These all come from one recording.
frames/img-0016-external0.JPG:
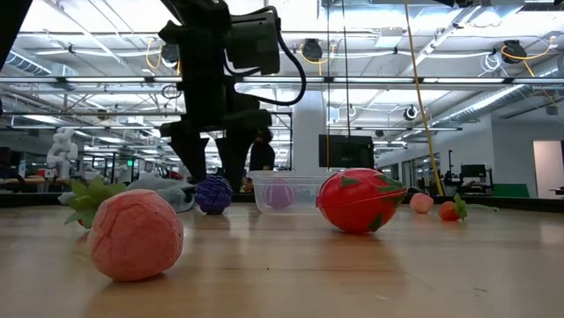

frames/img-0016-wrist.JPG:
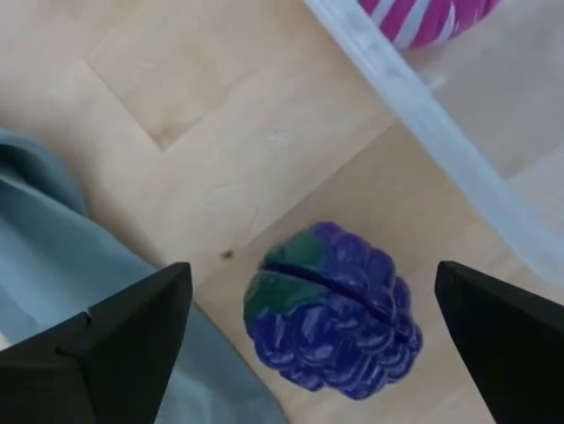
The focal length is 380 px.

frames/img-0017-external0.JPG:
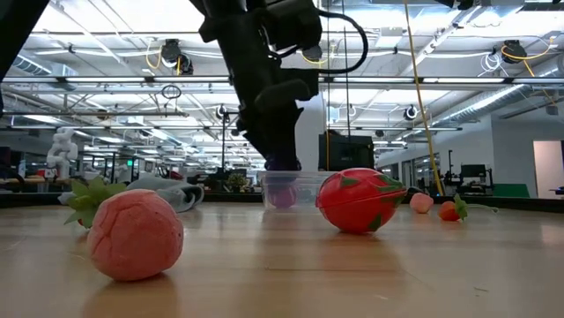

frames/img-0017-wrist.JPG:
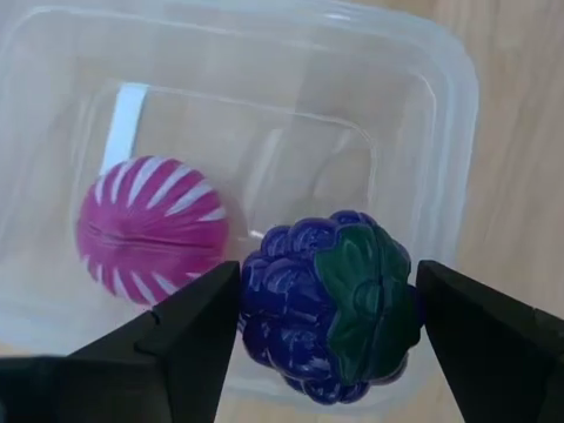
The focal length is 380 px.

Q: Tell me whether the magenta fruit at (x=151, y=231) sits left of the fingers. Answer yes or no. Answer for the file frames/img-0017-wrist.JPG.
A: Yes
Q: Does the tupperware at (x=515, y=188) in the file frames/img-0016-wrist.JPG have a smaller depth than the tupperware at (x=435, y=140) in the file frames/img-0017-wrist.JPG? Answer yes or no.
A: Yes
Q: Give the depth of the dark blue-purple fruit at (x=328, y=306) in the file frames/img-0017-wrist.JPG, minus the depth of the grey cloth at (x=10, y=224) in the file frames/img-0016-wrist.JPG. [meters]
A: -0.038 meters
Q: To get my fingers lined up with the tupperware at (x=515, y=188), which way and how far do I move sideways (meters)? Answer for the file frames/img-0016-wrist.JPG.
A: Right: 0.075 meters
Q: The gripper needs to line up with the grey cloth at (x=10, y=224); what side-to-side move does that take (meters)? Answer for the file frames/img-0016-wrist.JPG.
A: Left: 0.102 meters
